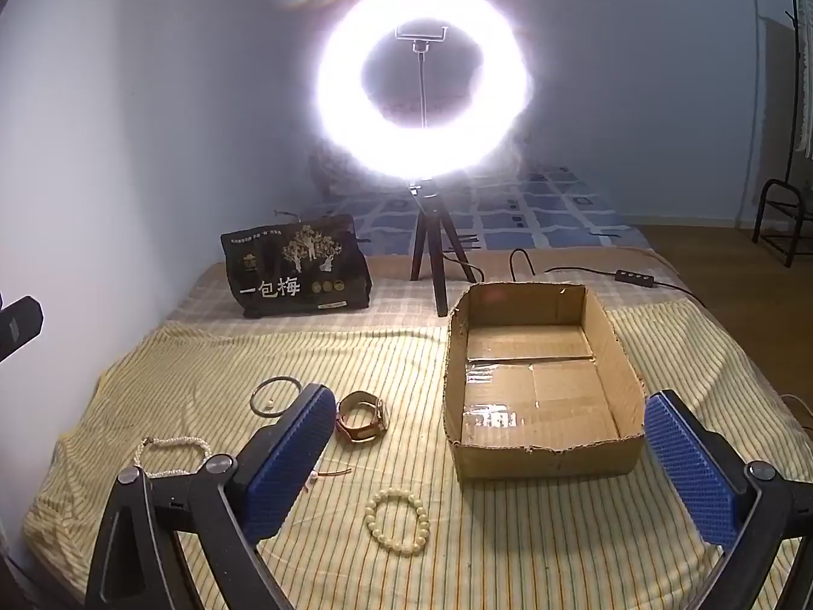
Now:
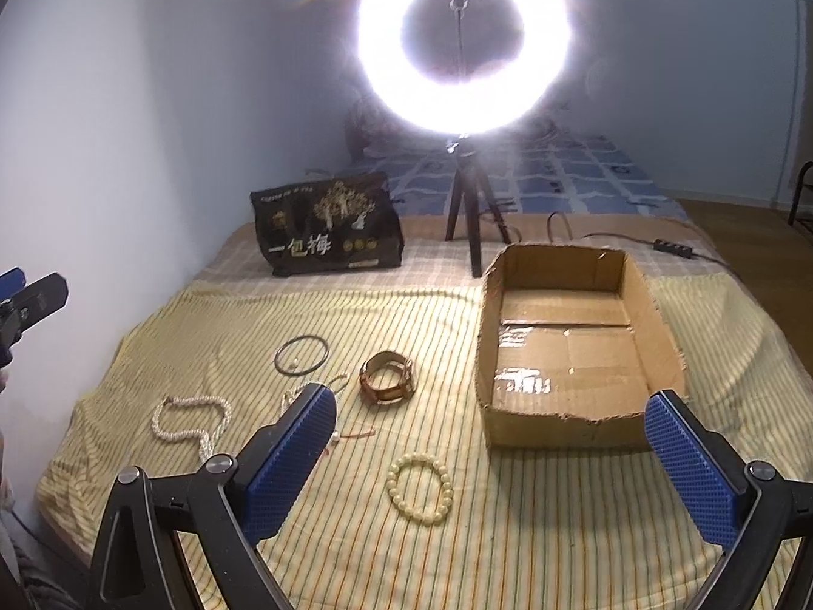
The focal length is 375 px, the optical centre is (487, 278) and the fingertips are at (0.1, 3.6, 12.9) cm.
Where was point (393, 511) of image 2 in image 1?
[374, 544]
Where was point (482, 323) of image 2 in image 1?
[448, 361]
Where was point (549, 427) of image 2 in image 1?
[517, 458]
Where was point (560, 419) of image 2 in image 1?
[526, 452]
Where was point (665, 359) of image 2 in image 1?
[628, 388]
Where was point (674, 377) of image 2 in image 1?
[636, 405]
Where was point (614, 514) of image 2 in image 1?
[586, 537]
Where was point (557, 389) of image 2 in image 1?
[524, 423]
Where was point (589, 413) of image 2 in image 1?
[555, 444]
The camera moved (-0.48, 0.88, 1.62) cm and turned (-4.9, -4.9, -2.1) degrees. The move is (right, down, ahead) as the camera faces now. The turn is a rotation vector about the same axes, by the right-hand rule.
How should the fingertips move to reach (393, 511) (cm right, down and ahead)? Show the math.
In image 1: (374, 544)
Lens distortion: too large to triangulate
Depth ≈ 24.7 cm
Right of the camera ≈ -7.4 cm
Down from the camera ≈ 18.4 cm
From the fingertips = (right, down, depth) - fingertips = (-7.4, 18.4, 24.7) - (0.1, 3.6, 12.9) = (-7.5, 14.8, 11.8) cm
Would the fingertips close on that exact spot? no
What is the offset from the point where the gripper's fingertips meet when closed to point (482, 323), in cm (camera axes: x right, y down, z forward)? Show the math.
In image 1: (448, 361)
Lens distortion: small
Without the rotation = (448, 361) rotated by (4.9, 4.9, 2.1) degrees = (478, 327)
Disparity in x = 478 - 482 = -4 px, too small to triangulate
Depth ≈ 34.7 cm
Right of the camera = (x - centre x) * depth / focal length = (482 - 487) * 34.7 / 375 = -0.5 cm
Down from the camera = (y - centre y) * depth / focal length = (323 - 278) * 34.7 / 375 = 4.2 cm
From the fingertips = (right, down, depth) - fingertips = (-0.5, 4.2, 34.7) - (0.1, 3.6, 12.9) = (-0.6, 0.6, 21.8) cm
Would the fingertips close on that exact spot? no
